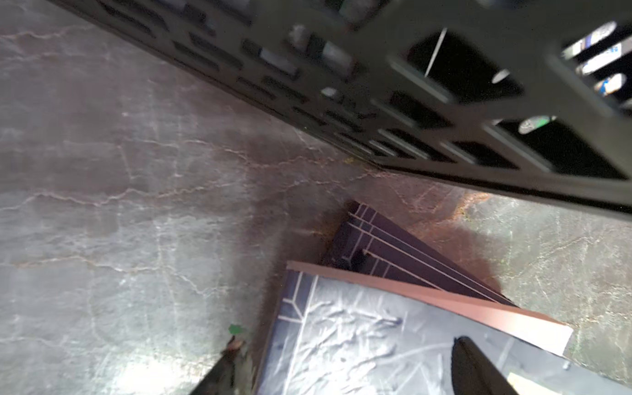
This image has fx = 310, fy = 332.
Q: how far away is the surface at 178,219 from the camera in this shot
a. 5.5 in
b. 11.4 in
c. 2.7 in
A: a
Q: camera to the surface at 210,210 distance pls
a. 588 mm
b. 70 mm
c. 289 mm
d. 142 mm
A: d
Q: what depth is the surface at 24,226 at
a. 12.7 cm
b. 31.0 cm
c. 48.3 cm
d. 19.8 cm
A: a
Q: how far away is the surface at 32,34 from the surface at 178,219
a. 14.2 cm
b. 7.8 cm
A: b
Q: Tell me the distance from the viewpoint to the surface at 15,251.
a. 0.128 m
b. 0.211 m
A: a
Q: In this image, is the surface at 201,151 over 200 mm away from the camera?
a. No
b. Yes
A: a
